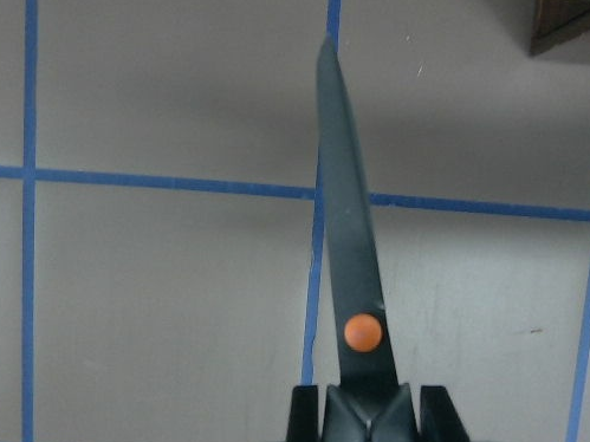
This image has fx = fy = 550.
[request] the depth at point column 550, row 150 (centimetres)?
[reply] 44.6 cm.
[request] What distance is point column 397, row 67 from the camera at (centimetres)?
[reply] 44.3 cm.
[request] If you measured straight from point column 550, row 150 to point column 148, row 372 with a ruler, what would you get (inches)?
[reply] 15.5 in.
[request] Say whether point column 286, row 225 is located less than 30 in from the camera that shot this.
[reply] Yep.
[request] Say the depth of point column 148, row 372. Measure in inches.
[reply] 19.1 in.
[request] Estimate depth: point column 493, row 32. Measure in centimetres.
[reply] 43.5 cm.
